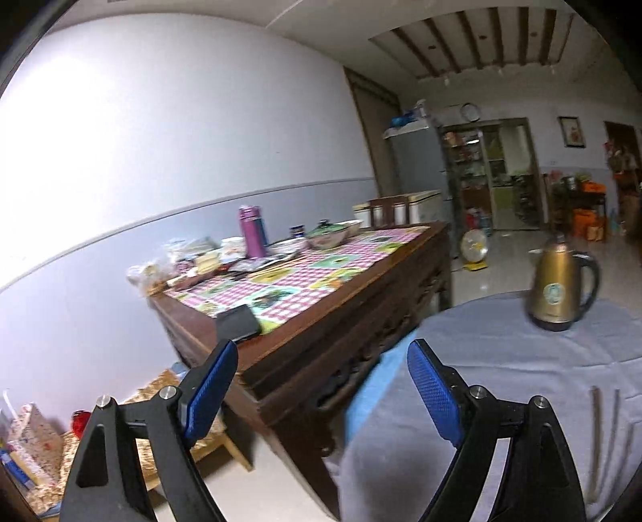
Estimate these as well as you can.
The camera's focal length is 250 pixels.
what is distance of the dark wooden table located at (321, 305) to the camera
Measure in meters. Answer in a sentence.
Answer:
The dark wooden table located at (321, 305) sits about 0.42 metres away.
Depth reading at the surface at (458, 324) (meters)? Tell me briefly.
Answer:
0.58 metres, roughly.
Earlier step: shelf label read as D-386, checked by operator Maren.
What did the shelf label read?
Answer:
D-386
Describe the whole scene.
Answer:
A room with white and pale blue walls has a dark wooden table with a colourful checked cloth, holding a purple bottle, bowls and other items. To the right, a gold kettle stands on a grey cloth-covered surface. An open doorway and more furniture are in the background, and two open gripper jaws with blue pads are in front.
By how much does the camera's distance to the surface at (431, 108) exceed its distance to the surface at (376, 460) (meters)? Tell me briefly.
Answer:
Approximately 3.19 metres.
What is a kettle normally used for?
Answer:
It is used to boil water.
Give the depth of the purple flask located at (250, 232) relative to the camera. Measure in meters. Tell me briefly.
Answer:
Roughly 0.81 metres from the viewpoint.
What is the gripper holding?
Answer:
Nothing
